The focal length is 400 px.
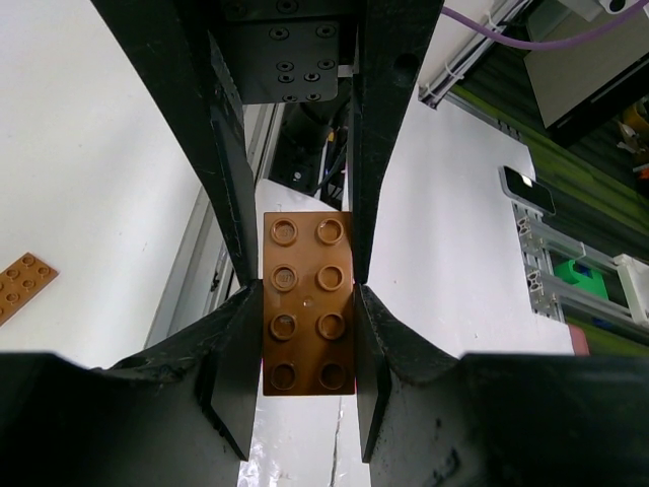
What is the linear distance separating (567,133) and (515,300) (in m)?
3.673

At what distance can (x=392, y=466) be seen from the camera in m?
0.069

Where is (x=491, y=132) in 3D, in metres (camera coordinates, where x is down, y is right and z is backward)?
(-0.263, 0.383, -0.909)

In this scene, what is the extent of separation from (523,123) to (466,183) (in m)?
3.203

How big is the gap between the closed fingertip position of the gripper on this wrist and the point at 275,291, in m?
0.016

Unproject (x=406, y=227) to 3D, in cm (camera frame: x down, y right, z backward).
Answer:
(-3.1, 12.9, -63.0)

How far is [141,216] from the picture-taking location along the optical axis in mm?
435

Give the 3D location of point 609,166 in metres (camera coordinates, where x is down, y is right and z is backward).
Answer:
(-0.808, 2.871, -3.962)

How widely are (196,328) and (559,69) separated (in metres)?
4.529

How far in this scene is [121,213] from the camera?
426 mm

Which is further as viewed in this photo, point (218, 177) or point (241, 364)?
point (218, 177)

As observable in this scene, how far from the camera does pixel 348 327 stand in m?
0.137

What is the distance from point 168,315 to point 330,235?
1.044 ft

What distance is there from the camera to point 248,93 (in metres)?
0.156

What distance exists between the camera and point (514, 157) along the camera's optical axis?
0.906 meters

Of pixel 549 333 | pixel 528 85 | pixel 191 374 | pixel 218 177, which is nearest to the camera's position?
pixel 191 374

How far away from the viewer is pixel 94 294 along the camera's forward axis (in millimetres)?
380

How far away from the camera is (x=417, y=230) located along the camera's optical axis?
641mm

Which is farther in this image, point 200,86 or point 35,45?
point 35,45

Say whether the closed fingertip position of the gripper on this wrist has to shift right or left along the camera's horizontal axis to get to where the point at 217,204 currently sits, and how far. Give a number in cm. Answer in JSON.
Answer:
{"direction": "left", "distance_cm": 2.9}

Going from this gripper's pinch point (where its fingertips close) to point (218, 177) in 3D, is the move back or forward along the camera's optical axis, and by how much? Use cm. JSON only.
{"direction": "back", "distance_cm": 2.5}

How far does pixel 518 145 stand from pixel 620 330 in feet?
1.503

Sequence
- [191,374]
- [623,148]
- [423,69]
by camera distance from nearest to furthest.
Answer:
[191,374]
[423,69]
[623,148]

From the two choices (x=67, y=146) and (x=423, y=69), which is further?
(x=423, y=69)

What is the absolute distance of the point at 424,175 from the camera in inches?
28.11

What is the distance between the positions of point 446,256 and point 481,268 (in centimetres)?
7.5

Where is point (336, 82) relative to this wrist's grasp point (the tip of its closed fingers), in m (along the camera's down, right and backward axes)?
(-0.080, 0.011, -0.003)
